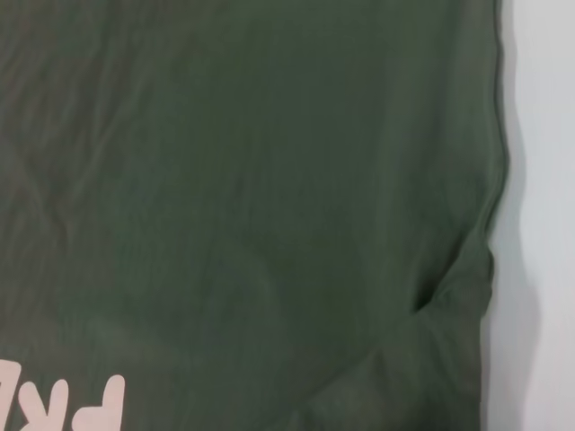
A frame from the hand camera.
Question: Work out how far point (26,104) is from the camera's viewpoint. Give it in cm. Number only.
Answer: 39.6

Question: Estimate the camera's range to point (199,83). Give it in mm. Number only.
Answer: 328

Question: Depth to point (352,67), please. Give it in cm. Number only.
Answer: 28.4

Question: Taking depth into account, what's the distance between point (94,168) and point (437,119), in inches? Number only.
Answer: 8.2

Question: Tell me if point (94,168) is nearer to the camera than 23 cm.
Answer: Nope

